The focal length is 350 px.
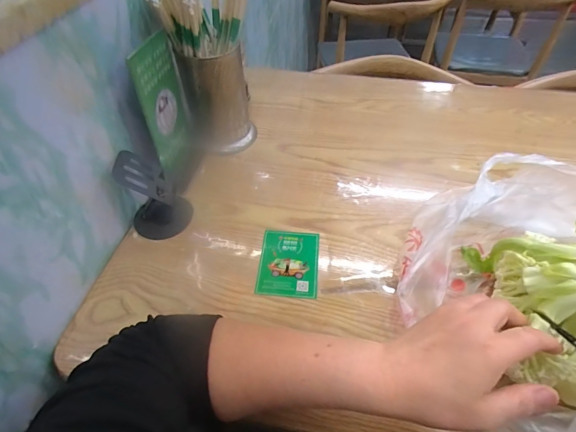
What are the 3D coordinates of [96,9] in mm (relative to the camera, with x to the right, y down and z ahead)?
(-208, -223, 377)

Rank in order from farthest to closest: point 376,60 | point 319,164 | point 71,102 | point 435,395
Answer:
1. point 376,60
2. point 319,164
3. point 71,102
4. point 435,395

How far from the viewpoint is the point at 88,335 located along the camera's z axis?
0.385 meters

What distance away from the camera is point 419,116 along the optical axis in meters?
0.662

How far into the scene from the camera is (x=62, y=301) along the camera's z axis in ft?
1.257

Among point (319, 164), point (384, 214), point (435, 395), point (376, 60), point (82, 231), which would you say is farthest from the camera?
point (376, 60)

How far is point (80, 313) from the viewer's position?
1.319 feet

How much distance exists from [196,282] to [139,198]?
0.561 ft

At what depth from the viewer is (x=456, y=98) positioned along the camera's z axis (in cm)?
68.8

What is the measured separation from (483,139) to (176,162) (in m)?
0.528

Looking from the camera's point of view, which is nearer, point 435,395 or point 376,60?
point 435,395

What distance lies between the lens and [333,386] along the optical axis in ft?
0.889

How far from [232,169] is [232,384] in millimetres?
349

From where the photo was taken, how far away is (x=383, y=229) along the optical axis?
19.25 inches

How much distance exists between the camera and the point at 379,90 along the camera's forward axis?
0.733 meters

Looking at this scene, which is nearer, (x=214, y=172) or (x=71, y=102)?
(x=71, y=102)

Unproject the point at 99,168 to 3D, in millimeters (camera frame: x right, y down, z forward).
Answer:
(-230, -58, 425)

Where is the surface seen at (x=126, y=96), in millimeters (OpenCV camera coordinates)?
(-210, -156, 454)

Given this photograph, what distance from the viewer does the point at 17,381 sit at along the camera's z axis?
33.2 centimetres

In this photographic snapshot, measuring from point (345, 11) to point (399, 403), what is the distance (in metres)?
1.242

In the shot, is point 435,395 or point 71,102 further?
point 71,102

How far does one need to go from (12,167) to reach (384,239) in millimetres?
415

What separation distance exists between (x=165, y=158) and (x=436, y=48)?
1.561m
